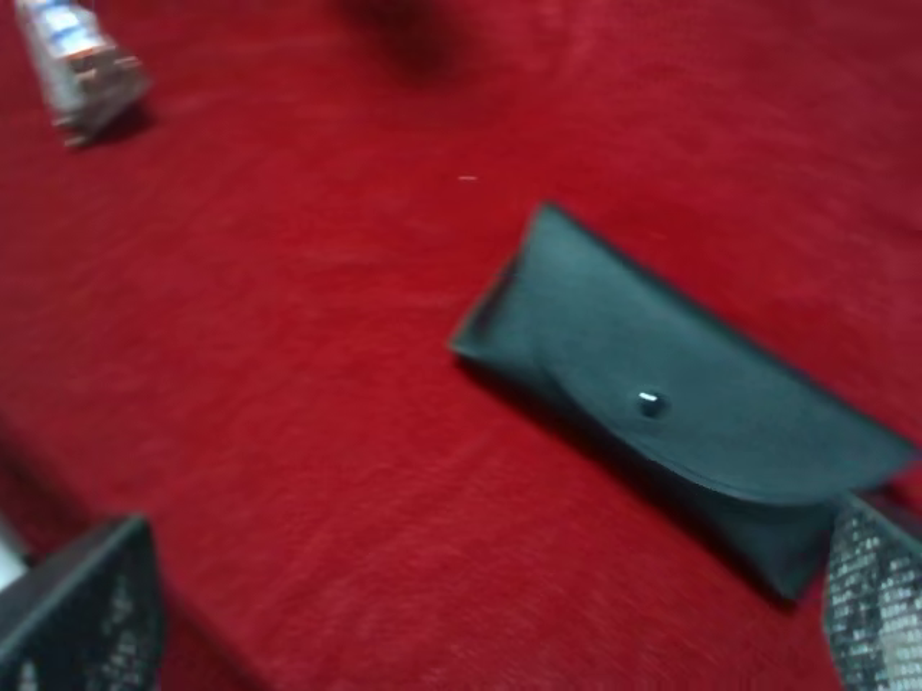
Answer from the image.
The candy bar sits 0.352 meters from the gripper's fingertips.
